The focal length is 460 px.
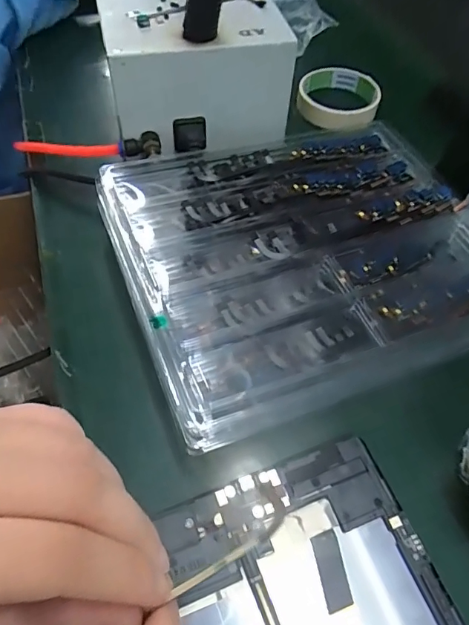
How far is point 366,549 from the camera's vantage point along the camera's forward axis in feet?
0.792

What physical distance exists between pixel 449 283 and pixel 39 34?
57.8cm

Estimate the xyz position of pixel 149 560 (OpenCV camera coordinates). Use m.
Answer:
(-0.027, 0.080, 0.146)

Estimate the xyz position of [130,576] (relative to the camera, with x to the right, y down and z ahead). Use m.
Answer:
(-0.032, 0.080, 0.138)

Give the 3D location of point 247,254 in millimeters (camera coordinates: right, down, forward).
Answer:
(9, -43, 334)

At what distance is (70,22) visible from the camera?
598mm

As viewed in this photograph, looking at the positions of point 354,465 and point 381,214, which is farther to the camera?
point 381,214

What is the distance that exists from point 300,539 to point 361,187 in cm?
27.4

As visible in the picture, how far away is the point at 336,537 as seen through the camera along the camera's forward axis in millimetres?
243

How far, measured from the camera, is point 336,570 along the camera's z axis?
0.773ft

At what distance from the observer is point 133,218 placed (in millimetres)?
342

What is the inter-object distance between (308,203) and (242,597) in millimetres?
270

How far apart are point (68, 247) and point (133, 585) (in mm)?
305

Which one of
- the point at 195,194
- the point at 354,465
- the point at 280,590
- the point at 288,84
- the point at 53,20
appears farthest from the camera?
the point at 53,20

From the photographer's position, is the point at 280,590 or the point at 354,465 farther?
the point at 354,465

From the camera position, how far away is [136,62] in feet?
1.194

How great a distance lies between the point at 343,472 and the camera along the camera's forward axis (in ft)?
0.852

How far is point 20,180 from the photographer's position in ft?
2.467

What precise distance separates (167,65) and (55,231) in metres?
0.167

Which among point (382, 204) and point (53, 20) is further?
point (53, 20)

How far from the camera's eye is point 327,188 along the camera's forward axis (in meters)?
0.374

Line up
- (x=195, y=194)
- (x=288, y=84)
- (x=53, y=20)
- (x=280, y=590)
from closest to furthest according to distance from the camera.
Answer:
(x=280, y=590) → (x=195, y=194) → (x=288, y=84) → (x=53, y=20)

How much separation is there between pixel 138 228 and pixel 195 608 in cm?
24.7
